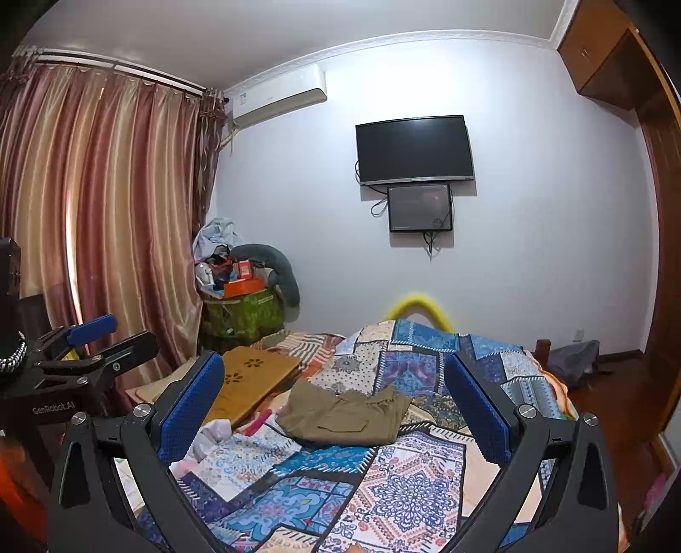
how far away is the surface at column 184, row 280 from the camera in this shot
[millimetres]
1703
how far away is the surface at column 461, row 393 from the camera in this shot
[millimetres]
92
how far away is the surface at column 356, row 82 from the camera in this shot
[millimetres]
1529
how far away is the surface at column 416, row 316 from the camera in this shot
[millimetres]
1673
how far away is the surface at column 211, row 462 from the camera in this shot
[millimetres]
406
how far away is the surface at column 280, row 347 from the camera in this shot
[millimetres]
1169
